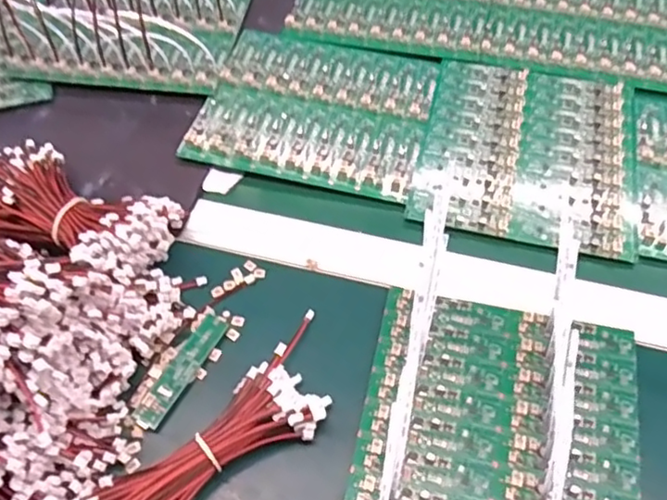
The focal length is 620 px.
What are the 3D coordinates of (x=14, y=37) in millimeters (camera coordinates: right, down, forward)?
(-299, -199, 578)

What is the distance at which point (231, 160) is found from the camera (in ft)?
1.679

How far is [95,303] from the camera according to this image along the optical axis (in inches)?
15.22

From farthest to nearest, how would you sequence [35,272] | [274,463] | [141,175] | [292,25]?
[292,25] → [141,175] → [274,463] → [35,272]

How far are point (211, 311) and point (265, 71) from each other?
0.248 meters

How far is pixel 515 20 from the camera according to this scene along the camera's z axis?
0.607m

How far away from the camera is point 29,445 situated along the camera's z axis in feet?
1.138

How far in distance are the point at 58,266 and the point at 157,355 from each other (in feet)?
0.320

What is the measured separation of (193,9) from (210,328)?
0.342 m

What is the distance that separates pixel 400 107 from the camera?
54.5 centimetres

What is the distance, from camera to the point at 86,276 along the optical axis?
35.5 cm

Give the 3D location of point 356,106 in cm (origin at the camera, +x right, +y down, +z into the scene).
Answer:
(2.0, -12.8, 54.8)

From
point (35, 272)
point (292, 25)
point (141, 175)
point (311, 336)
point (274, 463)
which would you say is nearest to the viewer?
point (35, 272)

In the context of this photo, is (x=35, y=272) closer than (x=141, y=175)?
Yes

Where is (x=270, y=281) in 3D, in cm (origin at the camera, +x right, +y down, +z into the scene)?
(-4.6, 2.4, 45.4)

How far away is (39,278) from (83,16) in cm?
29.7

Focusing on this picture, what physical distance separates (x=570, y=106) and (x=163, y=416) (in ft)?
1.378

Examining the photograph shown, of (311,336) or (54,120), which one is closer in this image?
(311,336)

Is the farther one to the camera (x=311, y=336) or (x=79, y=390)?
(x=311, y=336)

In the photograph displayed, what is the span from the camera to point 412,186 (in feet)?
1.618

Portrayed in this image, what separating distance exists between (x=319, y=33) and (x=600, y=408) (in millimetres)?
422

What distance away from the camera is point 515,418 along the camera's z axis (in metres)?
0.386

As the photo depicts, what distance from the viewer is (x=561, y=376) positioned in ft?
1.136
